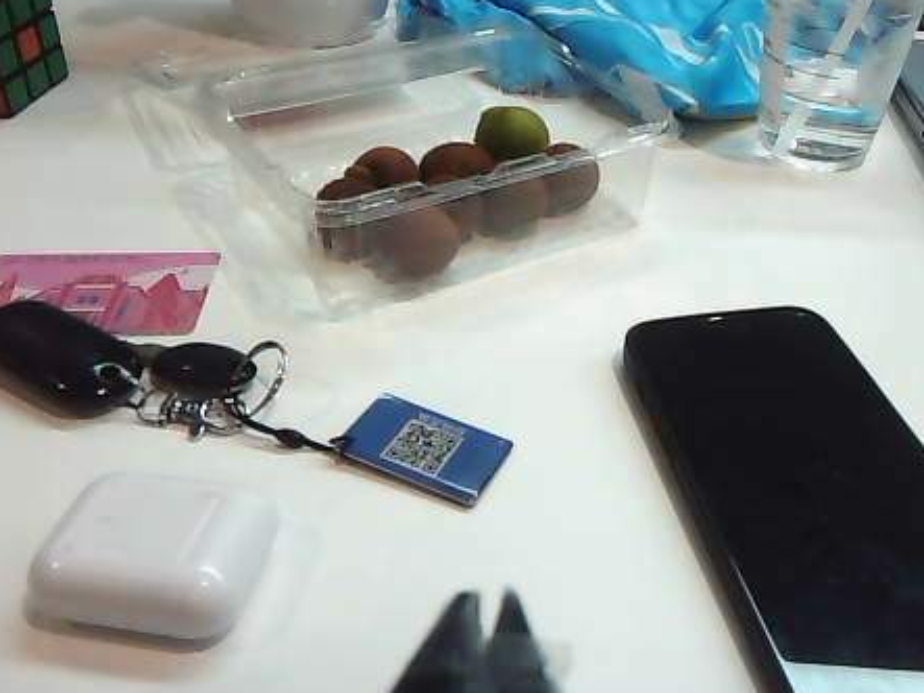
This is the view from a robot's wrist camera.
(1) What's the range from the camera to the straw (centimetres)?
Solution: The camera is 44.8 cm from the straw.
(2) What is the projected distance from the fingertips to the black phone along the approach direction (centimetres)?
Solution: About 14.6 cm.
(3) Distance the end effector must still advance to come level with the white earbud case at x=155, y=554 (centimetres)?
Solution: Roughly 10.9 cm ahead of the tips.
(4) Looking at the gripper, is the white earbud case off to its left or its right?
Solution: Left, no doubt.
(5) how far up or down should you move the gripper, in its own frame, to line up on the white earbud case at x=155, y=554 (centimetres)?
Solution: The gripper should go 10.6 cm down.
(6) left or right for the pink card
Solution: Looks like left.
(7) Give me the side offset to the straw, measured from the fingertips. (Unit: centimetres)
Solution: About 13.1 cm right, I think.
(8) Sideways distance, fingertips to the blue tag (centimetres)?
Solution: Maybe 4.1 cm left.
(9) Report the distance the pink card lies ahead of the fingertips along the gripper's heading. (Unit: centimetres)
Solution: I'd say 24.5 cm.
